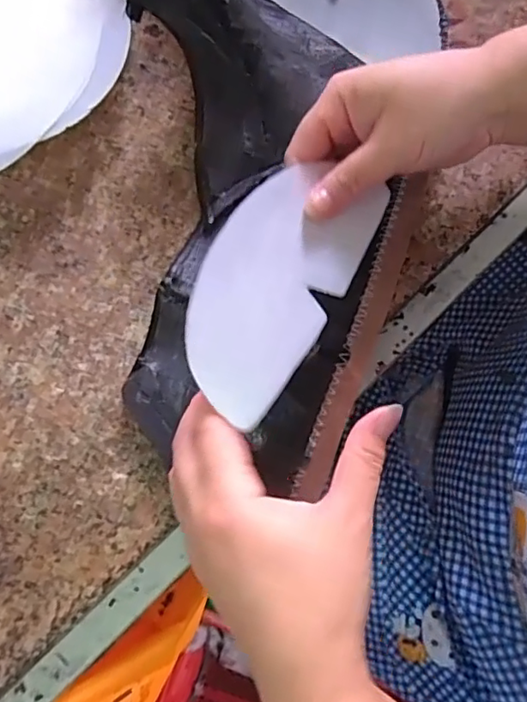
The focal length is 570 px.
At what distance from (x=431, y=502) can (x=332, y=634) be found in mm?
202

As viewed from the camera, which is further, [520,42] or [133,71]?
[133,71]

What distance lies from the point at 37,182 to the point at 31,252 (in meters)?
0.047

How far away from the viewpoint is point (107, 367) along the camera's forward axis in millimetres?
337

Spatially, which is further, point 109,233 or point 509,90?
point 109,233

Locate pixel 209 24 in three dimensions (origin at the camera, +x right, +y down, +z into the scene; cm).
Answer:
(-2.9, -18.0, 30.5)

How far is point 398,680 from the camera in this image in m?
0.424

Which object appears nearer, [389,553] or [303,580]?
[303,580]

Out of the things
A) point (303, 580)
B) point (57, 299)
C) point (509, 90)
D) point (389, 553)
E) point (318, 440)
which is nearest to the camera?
point (303, 580)

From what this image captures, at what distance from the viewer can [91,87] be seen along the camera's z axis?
0.344 m

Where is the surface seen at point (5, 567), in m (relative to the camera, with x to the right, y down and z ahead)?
(-0.137, 0.115, 0.325)

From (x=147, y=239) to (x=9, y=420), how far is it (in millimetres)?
130

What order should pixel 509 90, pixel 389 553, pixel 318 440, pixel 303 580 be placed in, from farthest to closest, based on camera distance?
1. pixel 389 553
2. pixel 318 440
3. pixel 509 90
4. pixel 303 580

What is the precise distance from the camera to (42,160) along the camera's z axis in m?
0.366

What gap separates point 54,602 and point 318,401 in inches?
6.87

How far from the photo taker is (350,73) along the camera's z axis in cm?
27.1

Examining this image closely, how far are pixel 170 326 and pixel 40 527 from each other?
5.06 inches

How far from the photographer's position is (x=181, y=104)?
0.363m

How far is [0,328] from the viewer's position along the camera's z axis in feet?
1.144

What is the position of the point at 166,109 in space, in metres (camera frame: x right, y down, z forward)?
(-0.062, -0.156, 0.363)

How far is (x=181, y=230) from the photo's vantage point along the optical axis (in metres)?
0.348

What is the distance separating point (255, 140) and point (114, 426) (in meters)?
0.183

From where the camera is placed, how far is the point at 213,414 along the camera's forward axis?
0.268m
